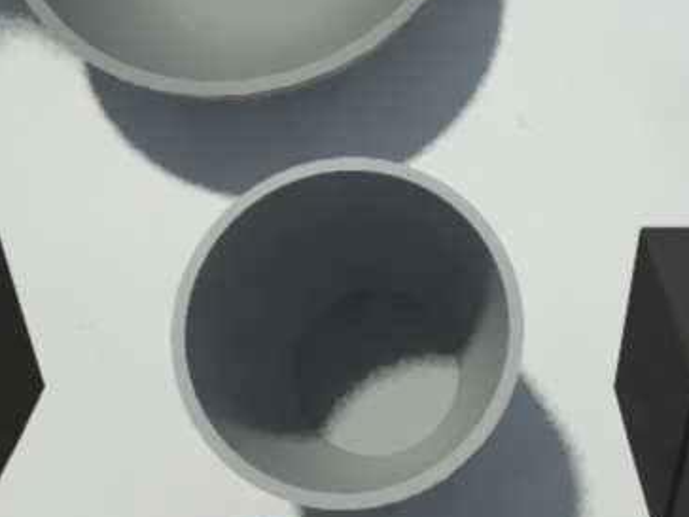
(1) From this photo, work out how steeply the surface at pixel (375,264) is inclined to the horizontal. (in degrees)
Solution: 74
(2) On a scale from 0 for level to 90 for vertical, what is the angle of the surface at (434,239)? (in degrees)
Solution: 83
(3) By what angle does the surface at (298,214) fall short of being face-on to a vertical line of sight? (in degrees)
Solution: 87
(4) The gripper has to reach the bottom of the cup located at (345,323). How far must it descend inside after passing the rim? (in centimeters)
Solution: 5
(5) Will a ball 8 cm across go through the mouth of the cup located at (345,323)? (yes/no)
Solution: No
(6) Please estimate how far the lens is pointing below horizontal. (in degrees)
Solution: 73
